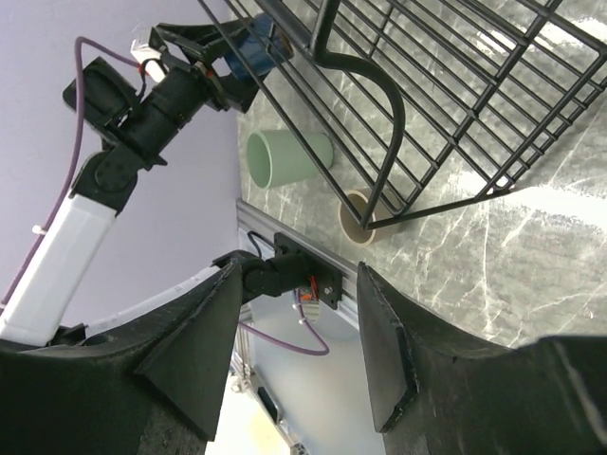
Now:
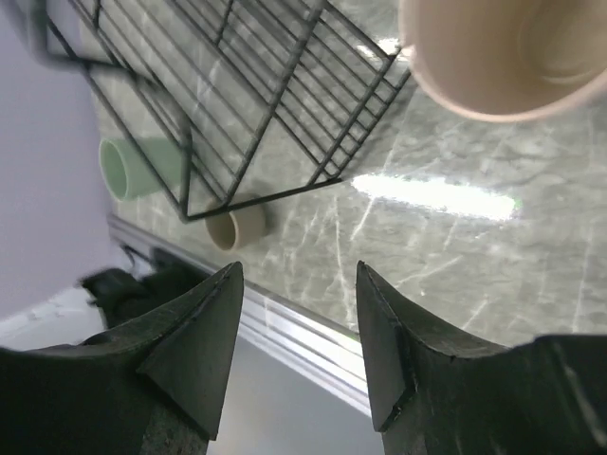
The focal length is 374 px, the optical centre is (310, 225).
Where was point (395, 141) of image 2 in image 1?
[578, 141]
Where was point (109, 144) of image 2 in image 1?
[256, 136]
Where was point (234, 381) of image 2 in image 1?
[345, 372]
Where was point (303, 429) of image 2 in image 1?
hidden
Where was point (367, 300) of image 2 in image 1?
on the gripper
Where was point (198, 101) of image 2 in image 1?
[340, 94]
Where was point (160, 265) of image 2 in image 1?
[283, 250]
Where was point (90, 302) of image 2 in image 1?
hidden
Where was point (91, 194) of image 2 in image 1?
[225, 180]
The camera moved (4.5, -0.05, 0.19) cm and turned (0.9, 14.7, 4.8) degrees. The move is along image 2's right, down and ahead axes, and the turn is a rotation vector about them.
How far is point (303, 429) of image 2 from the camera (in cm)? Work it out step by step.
Match in image 1: hidden, so can't triangulate
Estimated depth ≈ 51.3 cm
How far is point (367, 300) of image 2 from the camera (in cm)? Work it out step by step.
Match in image 1: it moves with the camera, so can't triangulate
Estimated depth ≈ 11.7 cm
